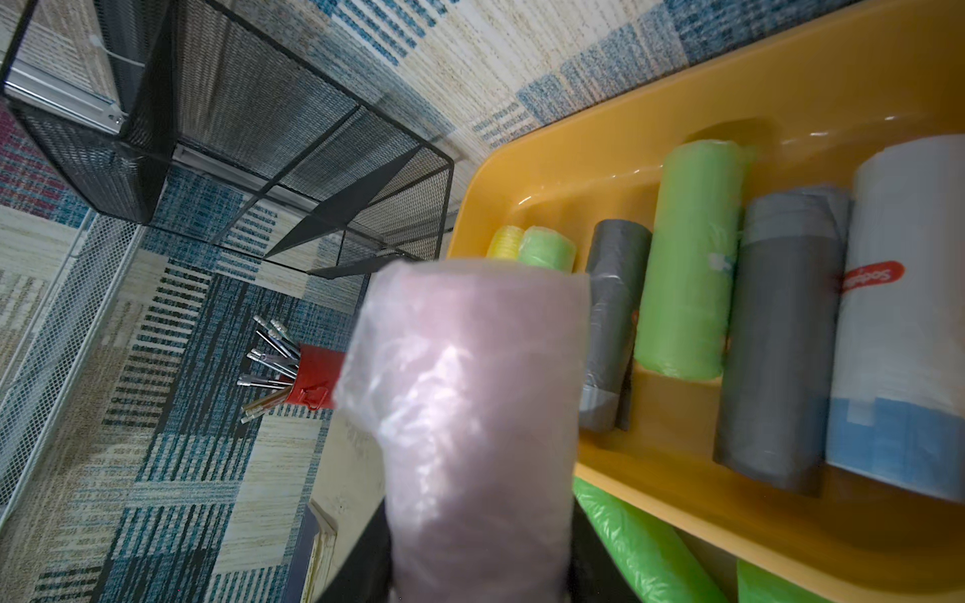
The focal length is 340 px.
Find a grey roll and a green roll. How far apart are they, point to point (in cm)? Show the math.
Grey roll: pixel (772, 419), depth ≈ 17.2 cm
Green roll: pixel (685, 306), depth ≈ 20.9 cm
Difference in the image plane ≈ 5.7 cm
Depth difference = 20.9 − 17.2 = 3.7 cm
Distance = √(difference in the image plane² + depth difference²) = √(5.7² + 3.7²) = 6.8 cm
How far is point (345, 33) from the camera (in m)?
0.308
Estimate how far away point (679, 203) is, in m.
0.226
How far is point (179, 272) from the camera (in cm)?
56.1
